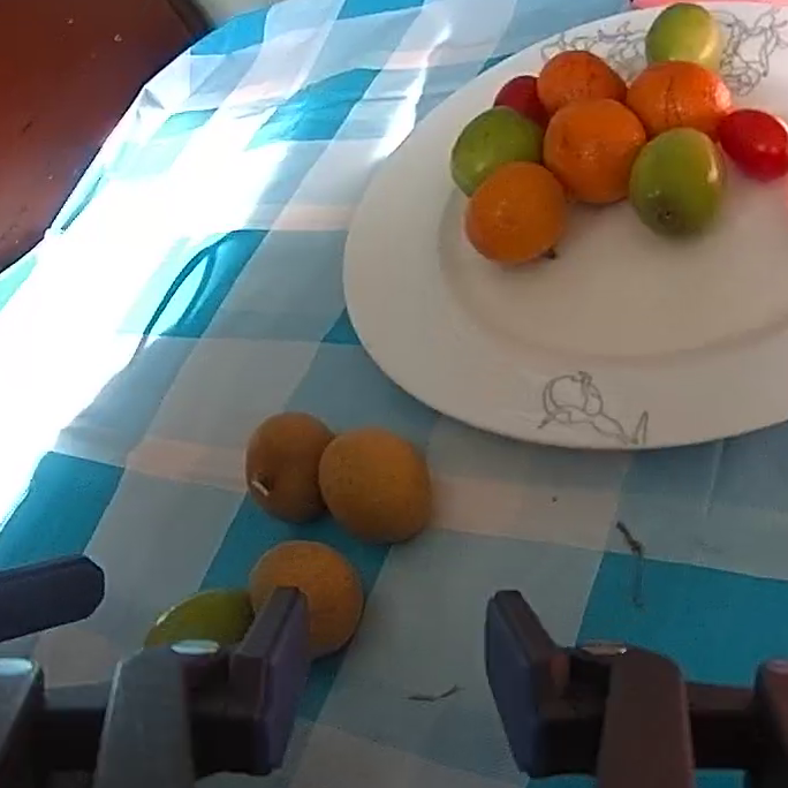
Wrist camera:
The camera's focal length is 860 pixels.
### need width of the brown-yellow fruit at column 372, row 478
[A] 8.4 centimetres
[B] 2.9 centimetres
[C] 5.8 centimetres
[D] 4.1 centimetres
[B] 2.9 centimetres

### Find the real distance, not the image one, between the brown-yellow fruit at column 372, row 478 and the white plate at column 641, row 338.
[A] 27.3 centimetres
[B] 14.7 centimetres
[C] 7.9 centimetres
[C] 7.9 centimetres

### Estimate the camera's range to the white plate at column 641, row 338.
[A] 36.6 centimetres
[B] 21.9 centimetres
[B] 21.9 centimetres

